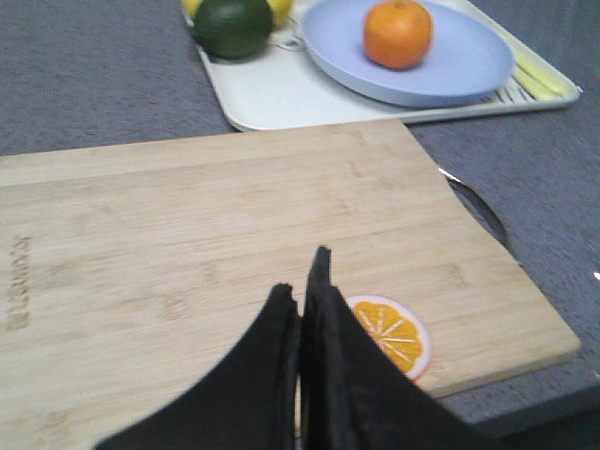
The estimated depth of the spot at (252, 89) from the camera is 489 mm.
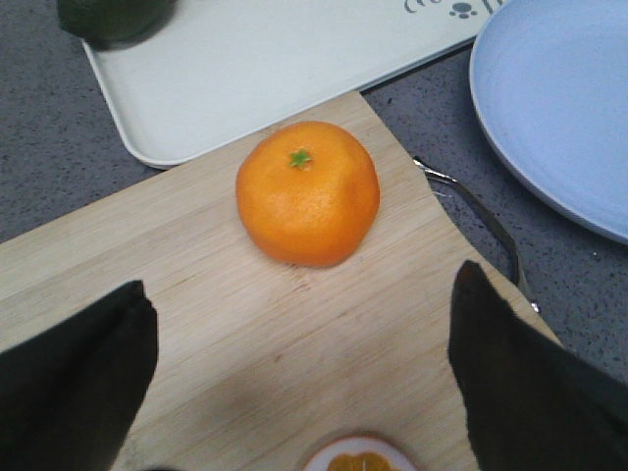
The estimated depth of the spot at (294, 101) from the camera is 332 mm.
